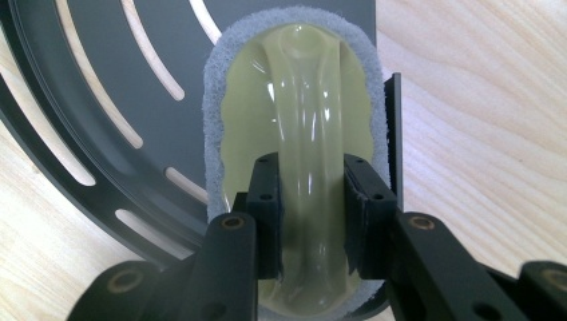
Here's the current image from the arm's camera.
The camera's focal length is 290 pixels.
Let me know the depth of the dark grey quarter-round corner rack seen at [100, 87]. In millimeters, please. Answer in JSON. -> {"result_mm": 180}
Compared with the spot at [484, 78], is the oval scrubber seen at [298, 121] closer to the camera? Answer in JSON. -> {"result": true}
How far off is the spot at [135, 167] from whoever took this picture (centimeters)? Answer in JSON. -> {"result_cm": 18.3}
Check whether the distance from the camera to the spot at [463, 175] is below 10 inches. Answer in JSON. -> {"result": true}
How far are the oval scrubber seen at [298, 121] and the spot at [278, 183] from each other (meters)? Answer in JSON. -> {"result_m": 0.020}
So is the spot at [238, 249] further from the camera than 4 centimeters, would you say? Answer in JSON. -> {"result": true}
